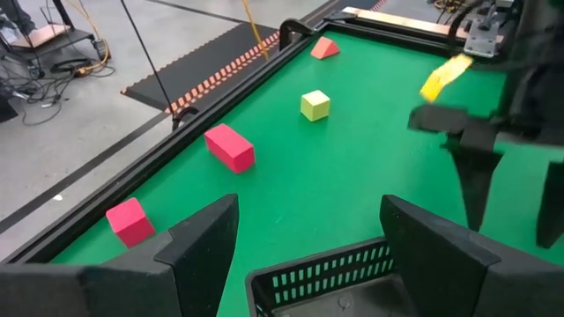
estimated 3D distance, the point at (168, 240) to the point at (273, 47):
259.7 cm
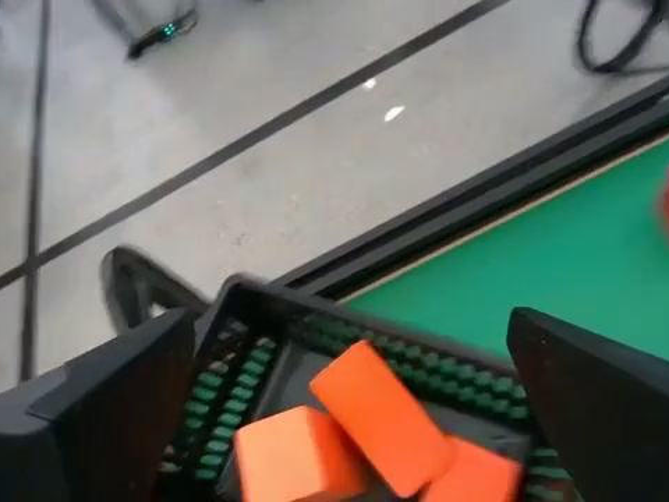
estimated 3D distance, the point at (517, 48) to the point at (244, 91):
96.7 cm
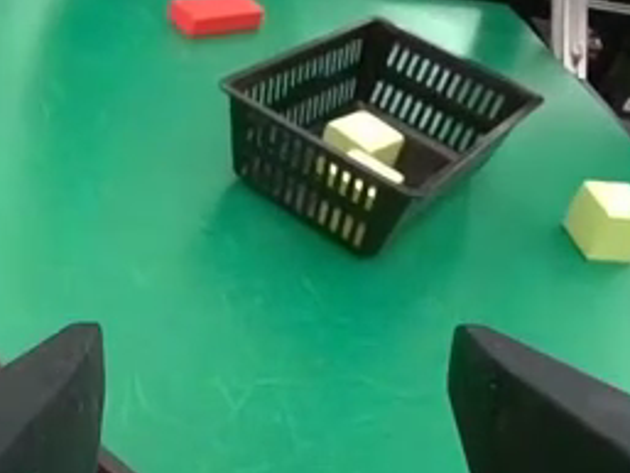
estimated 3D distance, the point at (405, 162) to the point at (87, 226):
19.5 cm
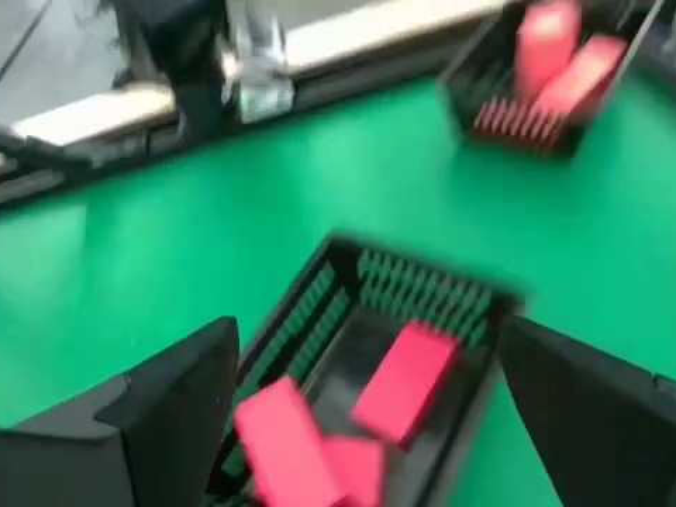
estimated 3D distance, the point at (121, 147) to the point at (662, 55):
46.8 cm
